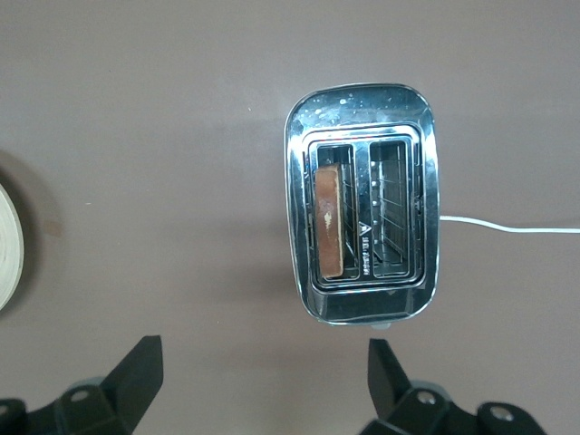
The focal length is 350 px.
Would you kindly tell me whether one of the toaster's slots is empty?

Yes, one is empty.

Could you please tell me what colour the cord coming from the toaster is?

The toaster's cord is white.

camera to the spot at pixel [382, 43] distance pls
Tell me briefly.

About 505 mm.

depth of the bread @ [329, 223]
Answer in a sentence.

It's roughly 312 mm from the lens.

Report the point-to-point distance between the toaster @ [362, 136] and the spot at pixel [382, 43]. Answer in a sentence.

My estimate is 242 mm.

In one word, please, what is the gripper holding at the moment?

Nothing

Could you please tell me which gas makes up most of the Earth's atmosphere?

Nitrogen makes up most of the Earth's atmosphere.

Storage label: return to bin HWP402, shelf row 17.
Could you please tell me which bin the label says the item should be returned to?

The item should be returned to bin HWP402.

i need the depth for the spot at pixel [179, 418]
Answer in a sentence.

The spot at pixel [179, 418] sits about 602 mm away.

